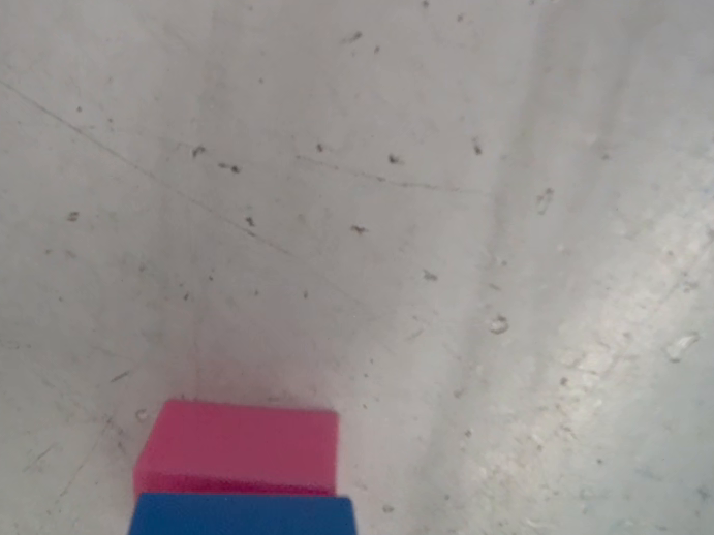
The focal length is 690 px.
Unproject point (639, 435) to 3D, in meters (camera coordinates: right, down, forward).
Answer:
(0.043, 0.024, 0.125)

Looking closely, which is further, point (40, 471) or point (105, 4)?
point (40, 471)

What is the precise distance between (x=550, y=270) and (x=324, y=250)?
0.03 meters

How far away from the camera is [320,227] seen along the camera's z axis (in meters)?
0.11

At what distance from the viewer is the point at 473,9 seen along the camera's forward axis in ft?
0.33

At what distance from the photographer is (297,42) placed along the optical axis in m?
0.10

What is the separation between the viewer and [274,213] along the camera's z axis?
4.28 inches

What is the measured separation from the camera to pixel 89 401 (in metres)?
0.12

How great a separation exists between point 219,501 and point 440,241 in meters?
0.05

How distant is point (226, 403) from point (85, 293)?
0.098 ft

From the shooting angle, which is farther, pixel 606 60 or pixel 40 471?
pixel 40 471

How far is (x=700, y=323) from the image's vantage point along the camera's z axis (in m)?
0.12

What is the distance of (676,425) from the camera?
0.406 ft

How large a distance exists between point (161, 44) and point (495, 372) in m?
0.07

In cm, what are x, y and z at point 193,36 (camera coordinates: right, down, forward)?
(-2.4, -3.2, 9.8)

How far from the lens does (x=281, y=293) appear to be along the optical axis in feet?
0.37

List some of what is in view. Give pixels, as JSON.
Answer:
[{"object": "pink brick", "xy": [238, 449]}]
